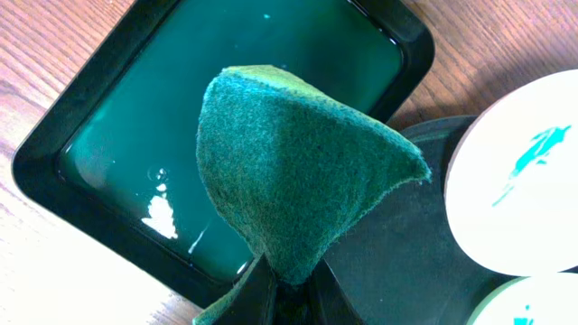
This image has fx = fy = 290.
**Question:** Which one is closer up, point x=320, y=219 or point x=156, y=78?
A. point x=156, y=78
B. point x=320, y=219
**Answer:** B

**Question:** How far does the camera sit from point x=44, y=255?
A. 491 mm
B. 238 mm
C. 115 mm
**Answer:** B

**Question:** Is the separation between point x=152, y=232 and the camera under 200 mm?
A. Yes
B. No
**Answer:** B

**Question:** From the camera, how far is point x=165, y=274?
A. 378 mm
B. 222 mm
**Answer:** B

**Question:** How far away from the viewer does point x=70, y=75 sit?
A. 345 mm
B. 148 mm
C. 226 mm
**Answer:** C

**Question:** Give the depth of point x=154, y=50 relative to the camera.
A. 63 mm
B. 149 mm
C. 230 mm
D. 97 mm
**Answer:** C

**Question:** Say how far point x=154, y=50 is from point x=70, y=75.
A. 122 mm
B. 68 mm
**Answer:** B

